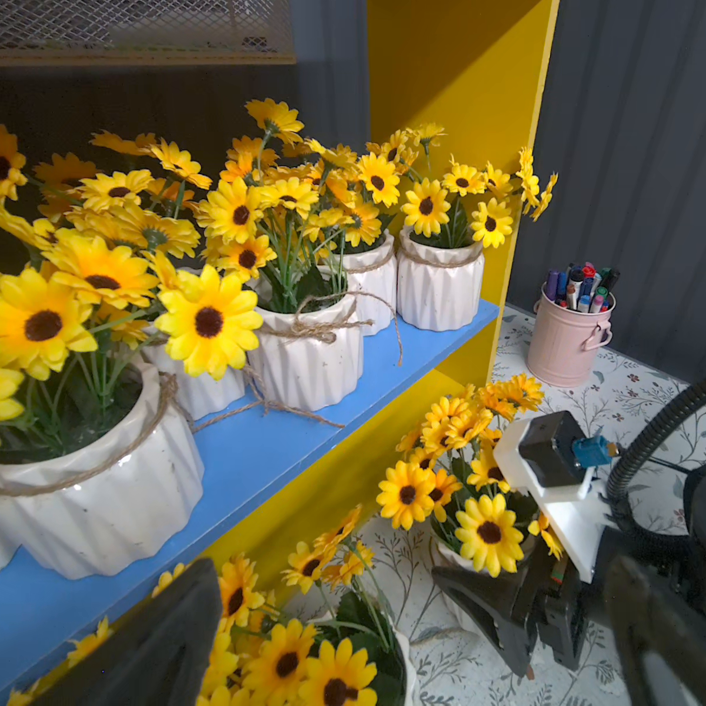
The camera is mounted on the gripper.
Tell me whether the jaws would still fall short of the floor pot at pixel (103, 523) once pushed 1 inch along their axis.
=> yes
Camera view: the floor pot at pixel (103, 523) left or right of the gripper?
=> left
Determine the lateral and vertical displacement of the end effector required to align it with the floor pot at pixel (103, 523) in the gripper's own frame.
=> left 0.152 m, down 0.070 m
